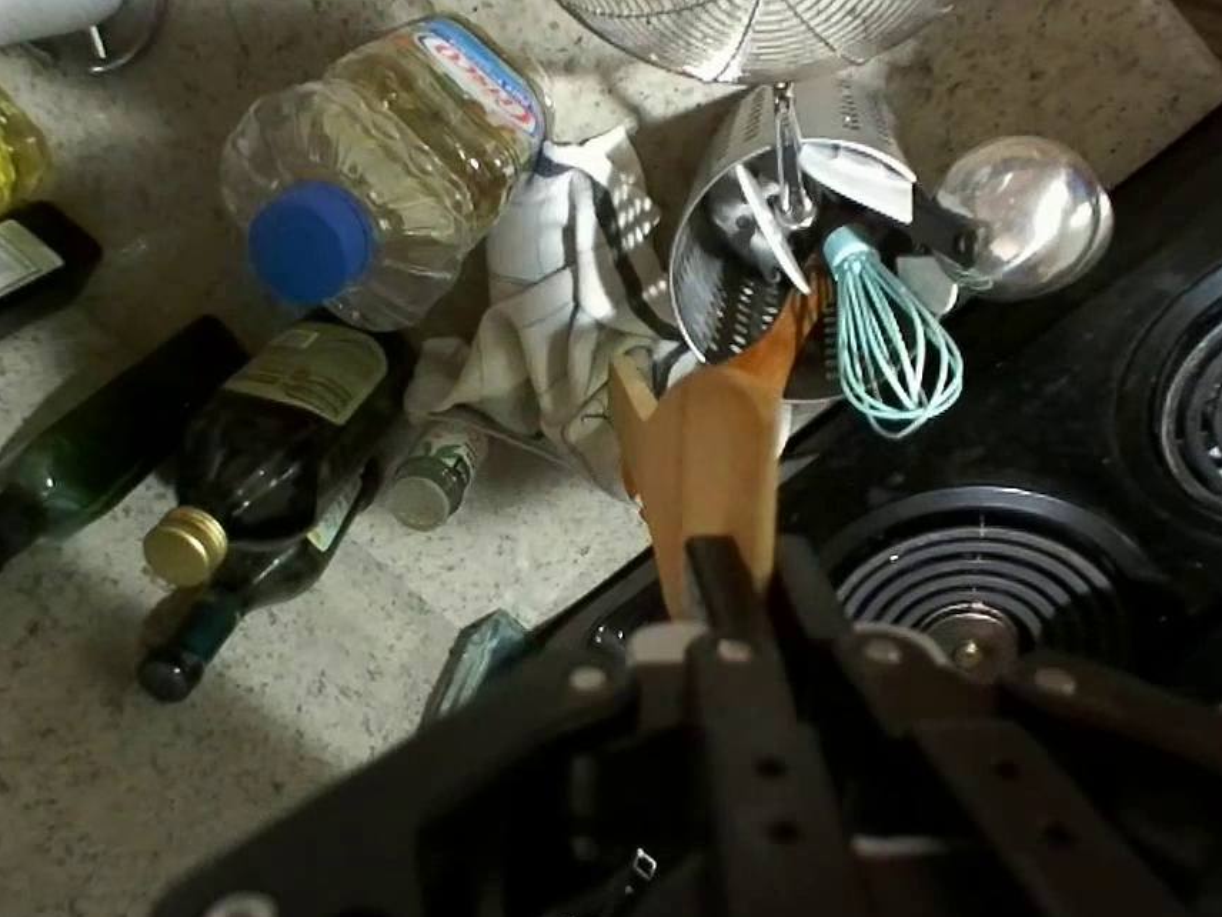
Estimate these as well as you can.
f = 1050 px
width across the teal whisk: 4.3 centimetres
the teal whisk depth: 44.9 centimetres
